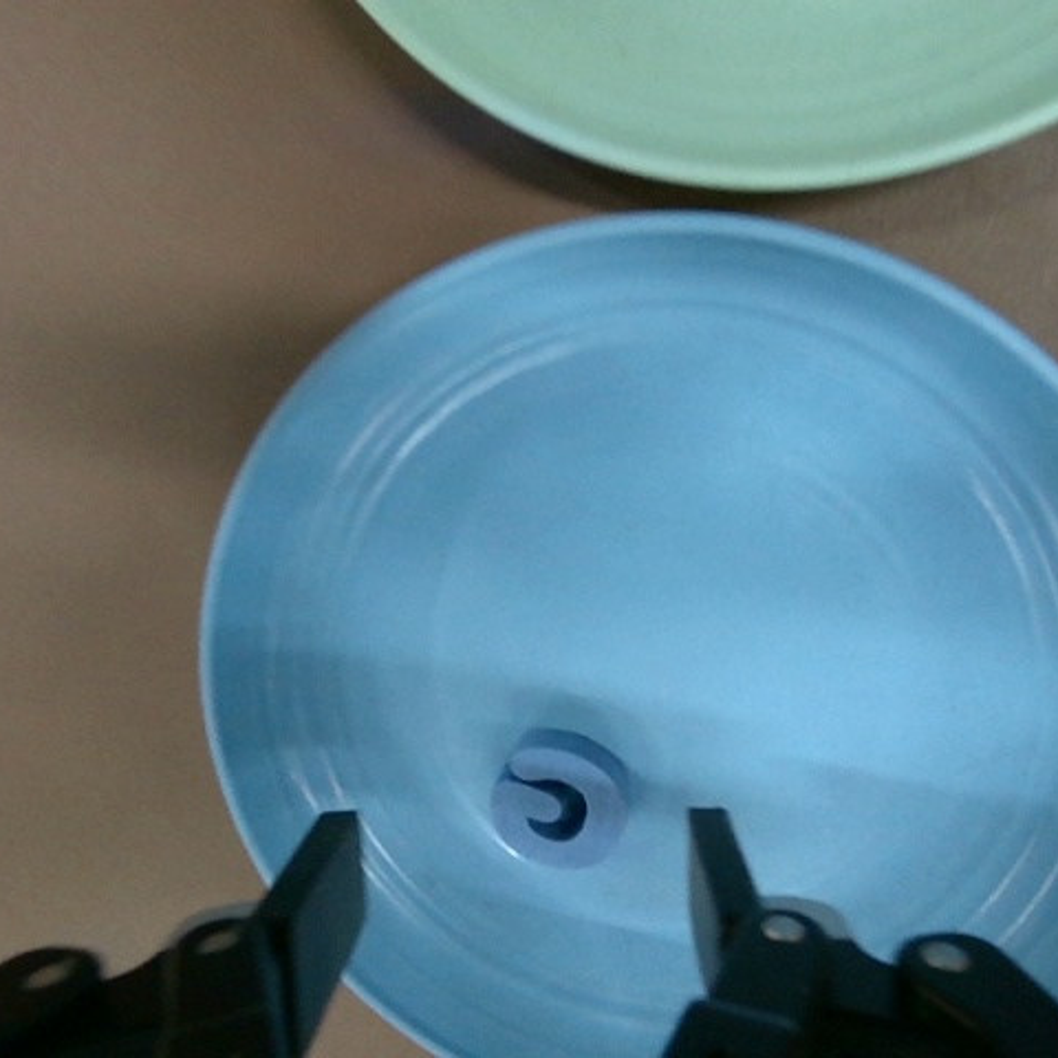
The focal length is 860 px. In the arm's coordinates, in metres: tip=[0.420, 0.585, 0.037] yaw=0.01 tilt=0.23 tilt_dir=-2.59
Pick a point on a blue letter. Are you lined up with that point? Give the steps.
Blue letter: at (558, 796)
Spot straight below the gripper: (560, 760)
Gap right in the picture ≈ 0.000 m
Gap up in the picture ≈ -0.010 m
Picture right, in the arm's axes = (cos(yaw), sin(yaw)) = (cos(0.01), sin(0.01)) = (1.000, 0.010)
Picture up, in the arm's axes = (-sin(yaw), cos(yaw)) = (-0.010, 1.000)
Move = gap right · picture right + gap up · picture up = 0.000 · (1.000, 0.010) + (-0.010) · (-0.010, 1.000) = (0.000, -0.010) m
Goal = tip + move = (0.420, 0.585) + (0.000, -0.010) = (0.420, 0.575) m
Distance to move = √(0.000² + (-0.010)²) = 0.010 m
Lined up (within 0.02 m)? 0.010 < 0.02, so yes
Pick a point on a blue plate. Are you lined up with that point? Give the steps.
Blue plate: at (931, 552)
Spot straight below the gripper: (560, 760)
Gap right in the picture ≈ 0.079 m
Gap up in the picture ≈ 0.050 m
Picture right, in the arm's axes = (cos(yaw), sin(yaw)) = (cos(0.01), sin(0.01)) = (1.000, 0.010)
Picture up, in the arm's axes = (-sin(yaw), cos(yaw)) = (-0.010, 1.000)
Move = gap right · picture right + gap up · picture up = 0.079 · (1.000, 0.010) + 0.050 · (-0.010, 1.000) = (0.079, 0.051) m
Goal = tip + move = (0.420, 0.585) + (0.079, 0.051) = (0.499, 0.636) m
Distance to move = √(0.079² + 0.051²) = 0.094 m
Lined up (within 0.02 m)? 0.094 ≥ 0.02, so no
